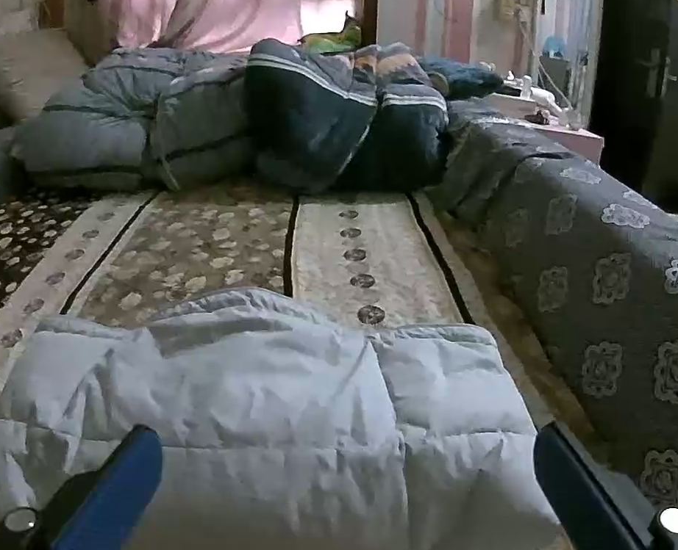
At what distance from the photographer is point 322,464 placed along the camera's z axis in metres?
0.329

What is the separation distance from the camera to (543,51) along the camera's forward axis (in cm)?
197.7

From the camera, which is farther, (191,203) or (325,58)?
(325,58)

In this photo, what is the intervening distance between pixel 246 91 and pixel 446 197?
61.8 cm

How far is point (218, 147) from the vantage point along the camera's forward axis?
122.2cm

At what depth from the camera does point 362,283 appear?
815mm

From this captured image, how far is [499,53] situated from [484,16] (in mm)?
212

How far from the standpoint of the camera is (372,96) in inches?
47.87

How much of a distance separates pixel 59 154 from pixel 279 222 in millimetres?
786

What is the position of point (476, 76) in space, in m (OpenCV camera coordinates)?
(0.469, -0.686, 1.403)

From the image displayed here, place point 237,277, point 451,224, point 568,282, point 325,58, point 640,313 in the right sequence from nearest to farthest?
point 640,313
point 568,282
point 237,277
point 451,224
point 325,58

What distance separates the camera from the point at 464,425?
1.162 feet

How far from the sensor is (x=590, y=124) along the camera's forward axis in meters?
2.175

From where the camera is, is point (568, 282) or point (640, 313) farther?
point (568, 282)

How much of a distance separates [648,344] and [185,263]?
0.798m

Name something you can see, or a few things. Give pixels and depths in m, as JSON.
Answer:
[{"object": "dark patterned cover", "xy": [674, 340], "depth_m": 0.388}]

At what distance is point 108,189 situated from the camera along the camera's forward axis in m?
1.235

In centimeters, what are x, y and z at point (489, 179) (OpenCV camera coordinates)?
(31.5, -20.3, 90.4)
